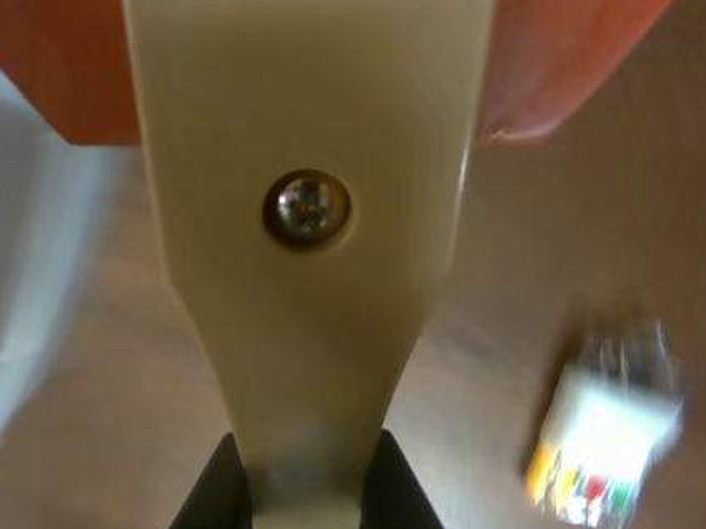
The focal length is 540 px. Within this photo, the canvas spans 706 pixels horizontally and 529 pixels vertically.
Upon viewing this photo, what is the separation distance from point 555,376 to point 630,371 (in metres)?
0.044

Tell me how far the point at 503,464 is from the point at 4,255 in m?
0.340

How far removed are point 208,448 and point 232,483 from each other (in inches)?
11.16

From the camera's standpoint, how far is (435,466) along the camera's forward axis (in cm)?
35.9

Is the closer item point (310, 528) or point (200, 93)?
point (200, 93)

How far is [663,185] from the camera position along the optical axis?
1.184 ft

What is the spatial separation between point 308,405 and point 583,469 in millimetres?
331

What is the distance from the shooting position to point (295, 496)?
0.258 ft

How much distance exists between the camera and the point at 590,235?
35.7cm

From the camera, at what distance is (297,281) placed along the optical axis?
61 millimetres

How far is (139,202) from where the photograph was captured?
30.8 centimetres

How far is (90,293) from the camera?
310mm

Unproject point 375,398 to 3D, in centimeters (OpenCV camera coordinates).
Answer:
(0.3, 1.7, 7.1)

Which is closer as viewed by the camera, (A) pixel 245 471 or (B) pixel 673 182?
(A) pixel 245 471

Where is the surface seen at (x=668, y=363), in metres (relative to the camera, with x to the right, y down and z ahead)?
(0.205, 0.065, 0.376)

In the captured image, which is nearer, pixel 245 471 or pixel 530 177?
pixel 245 471

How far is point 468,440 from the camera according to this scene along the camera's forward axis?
14.18 inches

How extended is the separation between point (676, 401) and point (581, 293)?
0.083 m

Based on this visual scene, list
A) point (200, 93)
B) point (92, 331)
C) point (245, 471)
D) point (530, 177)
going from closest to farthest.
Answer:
1. point (200, 93)
2. point (245, 471)
3. point (92, 331)
4. point (530, 177)

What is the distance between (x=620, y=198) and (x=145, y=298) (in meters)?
0.301

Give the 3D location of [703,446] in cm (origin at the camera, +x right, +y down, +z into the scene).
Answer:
(23.4, 12.3, 38.8)

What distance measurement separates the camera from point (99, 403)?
31.9cm

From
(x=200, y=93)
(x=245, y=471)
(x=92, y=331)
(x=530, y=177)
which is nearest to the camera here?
(x=200, y=93)
